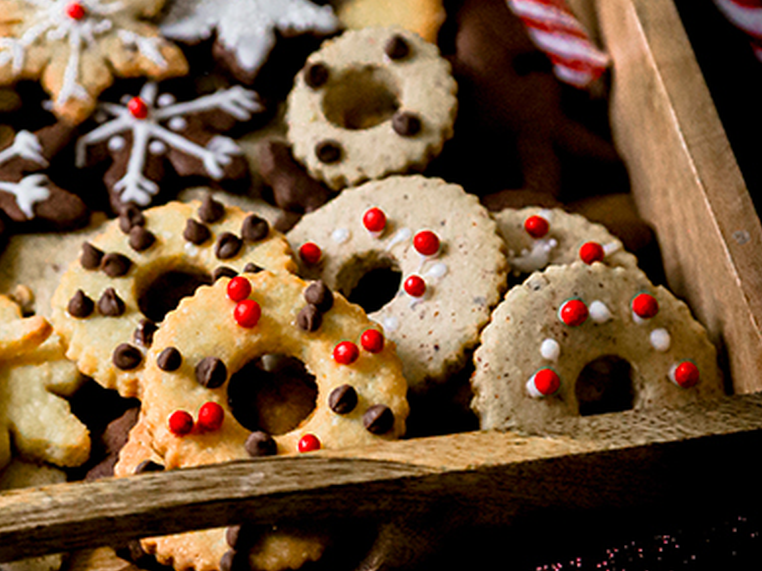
(1) Am I right that the cookie hole at (272, 395) is wider than 8 millimeters? Answer in JSON.
Solution: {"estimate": true}
(2) Distance of the cookie hole at (272, 395) relative to the ring-shaped cookie at (254, 338) (millimetres)? Answer in JSON.
Solution: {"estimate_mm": 23}
(3) Depth to the cookie hole at (272, 395), please. I need it in millimetres. Answer in JSON.
Solution: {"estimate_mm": 413}
(4) Report the depth value at the ring-shaped cookie at (254, 338). I need it in millimetres. Answer in JSON.
Solution: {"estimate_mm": 396}
